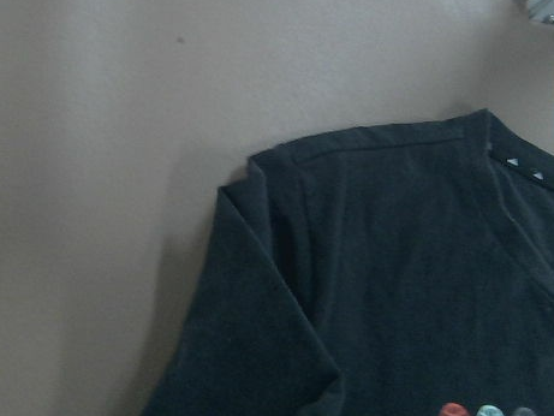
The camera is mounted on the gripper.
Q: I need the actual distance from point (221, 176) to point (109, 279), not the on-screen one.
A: Roughly 7.6 cm
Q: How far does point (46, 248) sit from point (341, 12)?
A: Roughly 22.5 cm
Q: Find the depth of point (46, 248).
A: Roughly 24.4 cm
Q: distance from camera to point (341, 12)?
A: Roughly 34.7 cm
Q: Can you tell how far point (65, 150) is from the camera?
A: Roughly 25.9 cm
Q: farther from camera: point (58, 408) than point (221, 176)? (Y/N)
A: N
